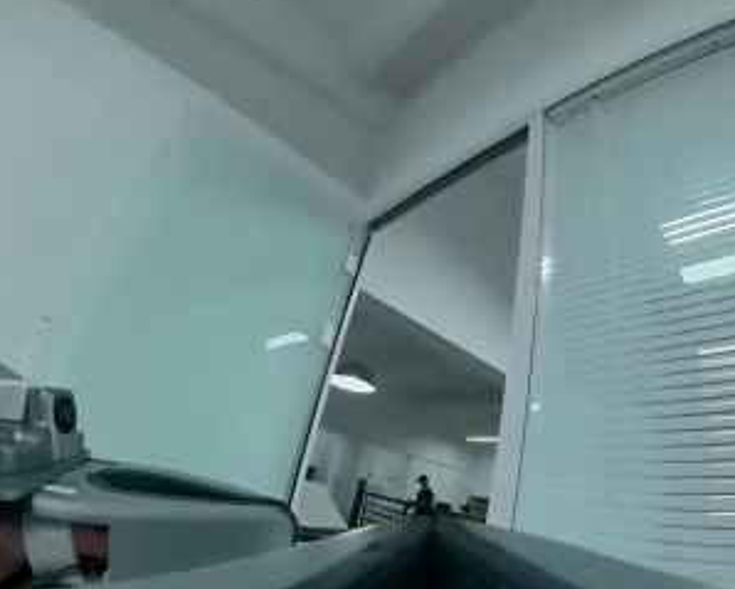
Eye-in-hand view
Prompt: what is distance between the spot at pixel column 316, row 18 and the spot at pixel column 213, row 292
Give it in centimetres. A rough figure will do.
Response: 180 centimetres

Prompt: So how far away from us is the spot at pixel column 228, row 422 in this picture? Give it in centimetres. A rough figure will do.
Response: 118 centimetres

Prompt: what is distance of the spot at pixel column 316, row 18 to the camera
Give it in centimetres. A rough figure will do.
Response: 201 centimetres

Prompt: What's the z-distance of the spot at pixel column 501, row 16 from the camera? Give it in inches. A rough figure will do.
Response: 68 inches

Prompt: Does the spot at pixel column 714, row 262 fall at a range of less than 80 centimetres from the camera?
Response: yep

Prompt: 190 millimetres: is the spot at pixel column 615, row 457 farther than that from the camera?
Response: yep

